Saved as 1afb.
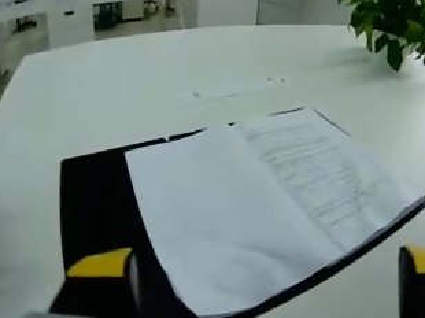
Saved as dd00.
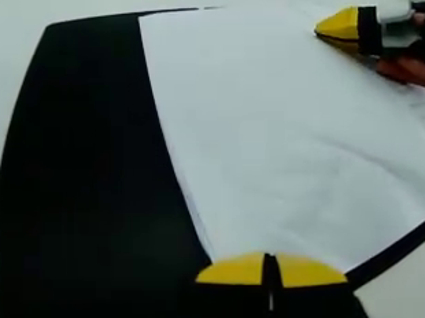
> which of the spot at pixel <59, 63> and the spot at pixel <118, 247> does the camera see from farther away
The spot at pixel <59, 63>.
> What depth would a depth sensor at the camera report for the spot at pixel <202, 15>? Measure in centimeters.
29.4 cm.
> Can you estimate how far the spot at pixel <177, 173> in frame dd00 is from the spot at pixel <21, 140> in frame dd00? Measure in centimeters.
11.1 cm.
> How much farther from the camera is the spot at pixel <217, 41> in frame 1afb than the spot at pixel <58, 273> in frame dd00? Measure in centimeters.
84.0 cm.
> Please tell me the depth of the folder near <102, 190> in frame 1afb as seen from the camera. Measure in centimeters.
39.1 cm.
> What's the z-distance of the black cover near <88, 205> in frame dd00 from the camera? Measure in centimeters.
14.0 cm.
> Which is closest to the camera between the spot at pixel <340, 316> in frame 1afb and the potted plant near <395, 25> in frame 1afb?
The spot at pixel <340, 316> in frame 1afb.
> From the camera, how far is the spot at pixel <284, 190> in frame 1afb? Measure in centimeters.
38.0 cm.
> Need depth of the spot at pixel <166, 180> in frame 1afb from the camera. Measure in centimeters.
40.5 cm.
